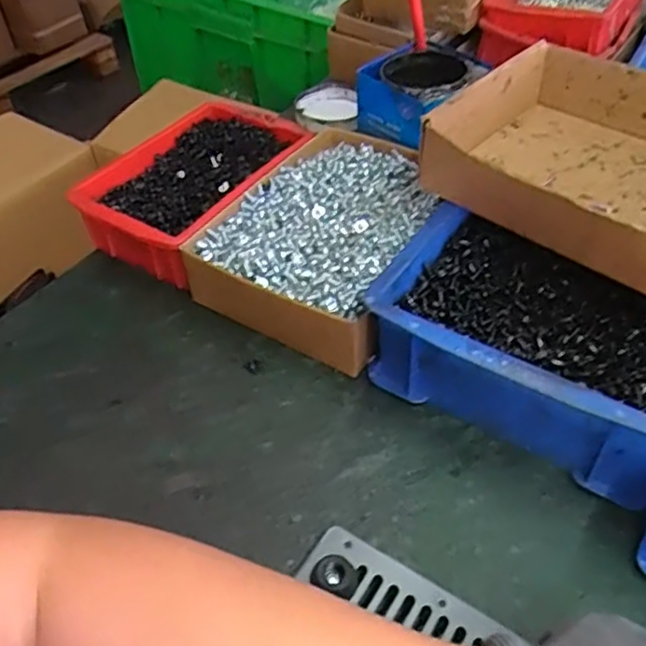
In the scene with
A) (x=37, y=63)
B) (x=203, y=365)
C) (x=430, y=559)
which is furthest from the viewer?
(x=37, y=63)

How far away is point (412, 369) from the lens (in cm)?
43.4

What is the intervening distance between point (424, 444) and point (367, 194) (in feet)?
0.763

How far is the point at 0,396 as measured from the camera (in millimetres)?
483

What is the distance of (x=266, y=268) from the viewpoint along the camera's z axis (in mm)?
482

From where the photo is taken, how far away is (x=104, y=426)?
45.4cm

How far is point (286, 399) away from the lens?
470mm

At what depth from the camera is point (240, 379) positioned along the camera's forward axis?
0.483 m

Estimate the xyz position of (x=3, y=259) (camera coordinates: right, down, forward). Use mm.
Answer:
(-420, -84, 864)

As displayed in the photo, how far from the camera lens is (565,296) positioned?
46.8cm

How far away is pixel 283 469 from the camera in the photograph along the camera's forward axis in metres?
0.430

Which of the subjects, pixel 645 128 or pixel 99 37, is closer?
pixel 645 128

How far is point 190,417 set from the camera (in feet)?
1.512

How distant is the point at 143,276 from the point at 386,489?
283mm

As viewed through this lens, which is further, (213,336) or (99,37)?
(99,37)

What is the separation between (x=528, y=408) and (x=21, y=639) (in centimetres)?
29.6

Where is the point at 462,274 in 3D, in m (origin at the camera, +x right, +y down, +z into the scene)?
(0.100, -0.034, 0.471)

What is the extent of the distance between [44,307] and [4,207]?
0.342 metres

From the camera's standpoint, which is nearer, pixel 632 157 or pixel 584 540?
pixel 584 540

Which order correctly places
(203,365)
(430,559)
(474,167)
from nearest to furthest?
(430,559) → (474,167) → (203,365)

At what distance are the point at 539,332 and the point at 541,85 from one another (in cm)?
24.8

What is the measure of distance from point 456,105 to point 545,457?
261mm

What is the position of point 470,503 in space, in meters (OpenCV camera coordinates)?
(0.092, 0.112, 0.409)
